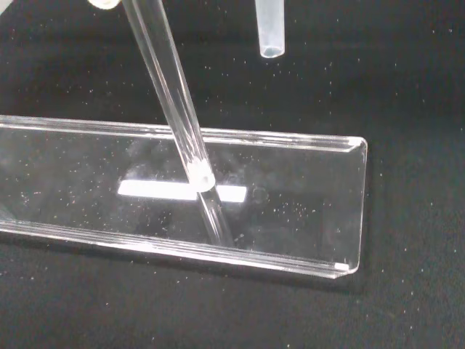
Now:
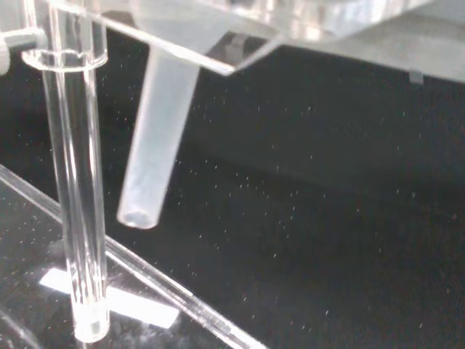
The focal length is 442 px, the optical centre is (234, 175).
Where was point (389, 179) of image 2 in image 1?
[423, 26]
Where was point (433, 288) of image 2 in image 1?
out of view
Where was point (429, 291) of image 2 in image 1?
out of view
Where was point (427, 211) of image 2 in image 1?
out of view
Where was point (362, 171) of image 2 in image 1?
[392, 27]
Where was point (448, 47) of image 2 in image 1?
out of view
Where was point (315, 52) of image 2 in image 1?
out of view
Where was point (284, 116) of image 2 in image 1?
out of view
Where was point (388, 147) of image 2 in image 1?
out of view
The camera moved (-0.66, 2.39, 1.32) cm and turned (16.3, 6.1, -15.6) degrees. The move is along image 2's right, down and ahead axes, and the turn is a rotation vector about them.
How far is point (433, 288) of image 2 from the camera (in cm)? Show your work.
Same point in image 1: out of view, so can't triangulate
Estimated depth ≈ 28.7 cm
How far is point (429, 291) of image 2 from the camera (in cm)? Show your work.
Same point in image 1: out of view, so can't triangulate
Estimated depth ≈ 28.4 cm
